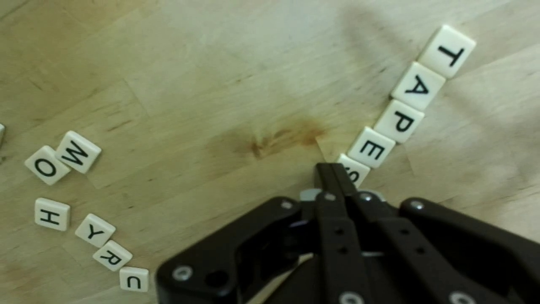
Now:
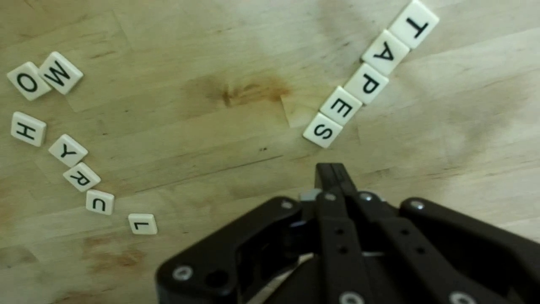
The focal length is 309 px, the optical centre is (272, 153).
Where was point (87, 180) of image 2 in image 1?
[118, 259]
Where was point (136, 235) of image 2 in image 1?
out of view
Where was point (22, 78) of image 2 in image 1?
[40, 164]
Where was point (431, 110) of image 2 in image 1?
[493, 126]
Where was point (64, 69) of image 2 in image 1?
[81, 147]
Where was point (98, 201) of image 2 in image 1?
[132, 278]
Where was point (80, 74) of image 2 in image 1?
[98, 150]
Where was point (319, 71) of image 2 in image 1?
[355, 105]
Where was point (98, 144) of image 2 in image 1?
[125, 219]
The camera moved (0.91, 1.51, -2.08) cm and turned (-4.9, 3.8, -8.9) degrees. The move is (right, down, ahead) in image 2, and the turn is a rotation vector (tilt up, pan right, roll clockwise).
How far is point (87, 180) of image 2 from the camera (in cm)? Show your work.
In image 1: (118, 259)
Lens distortion: small
Without the rotation = (118, 259) rotated by (4.9, -3.8, 8.9) degrees = (82, 207)
Shift in y = 207 − 180 = 27 px
Pixels from centre = 207 − 153 = 54 px
Depth = (focal length × move down − pixels from centre × move ahead) / shift = (309 × 1.51 − 54 × (-2.08)) / 27 = (466.59 − (-112.32)) / 27 = 578.91 / 27 = 21.4 cm
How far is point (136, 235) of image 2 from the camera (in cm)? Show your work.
In image 1: out of view, so can't triangulate
Estimated depth ≈ 25.3 cm
